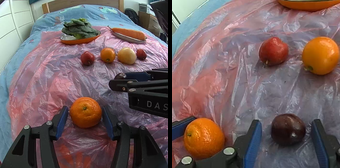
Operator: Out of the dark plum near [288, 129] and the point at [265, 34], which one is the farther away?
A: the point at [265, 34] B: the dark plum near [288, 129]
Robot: A
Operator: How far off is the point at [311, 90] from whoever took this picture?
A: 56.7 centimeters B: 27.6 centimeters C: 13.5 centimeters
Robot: C
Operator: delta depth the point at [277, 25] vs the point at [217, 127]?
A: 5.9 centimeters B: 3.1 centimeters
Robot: A
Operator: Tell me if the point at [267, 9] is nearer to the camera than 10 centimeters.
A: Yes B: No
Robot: B
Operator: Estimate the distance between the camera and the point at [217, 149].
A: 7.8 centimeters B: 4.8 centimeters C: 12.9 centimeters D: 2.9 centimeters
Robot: C
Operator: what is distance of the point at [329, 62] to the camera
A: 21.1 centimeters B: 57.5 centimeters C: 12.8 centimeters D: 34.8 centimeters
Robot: C
